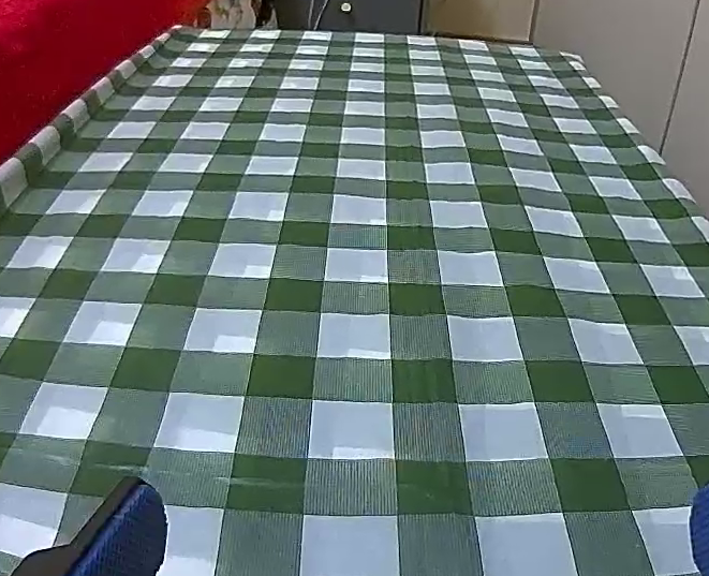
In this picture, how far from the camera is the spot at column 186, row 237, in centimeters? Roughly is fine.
Approximately 36 cm.
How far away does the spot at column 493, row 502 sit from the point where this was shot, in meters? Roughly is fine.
Approximately 0.22 m.
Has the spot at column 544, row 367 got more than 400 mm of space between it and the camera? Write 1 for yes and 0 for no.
0
